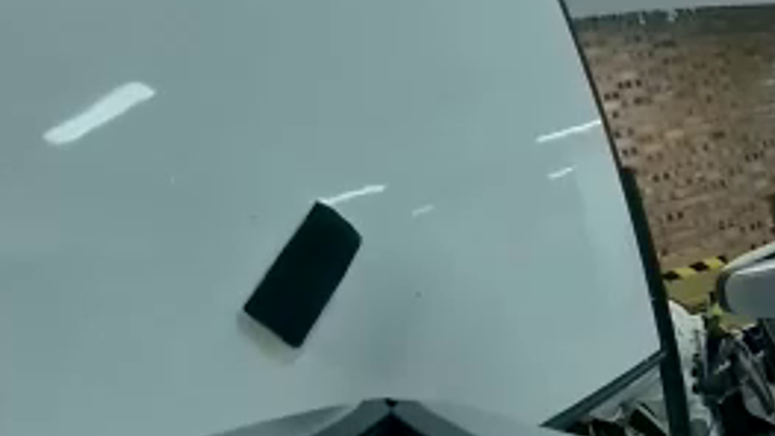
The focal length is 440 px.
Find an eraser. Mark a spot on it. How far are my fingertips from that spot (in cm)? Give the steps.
Where the fingertips would meet: at (424, 393), depth ≈ 11.0 cm
Eraser: at (304, 269), depth ≈ 37.0 cm
Ahead = object depth − fingertip depth = 37.0 − 11.0 = 26.0 cm
Right of the fingertips ≈ -8.4 cm
Down from the fingertips ≈ 1.5 cm
Total distance = √(ahead² + right² + down²) = √(26.0² + (-8.4)² + 1.5²) = 27.4 cm
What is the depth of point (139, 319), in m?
0.291
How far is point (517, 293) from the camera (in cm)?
50.3
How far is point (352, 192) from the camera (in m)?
0.424
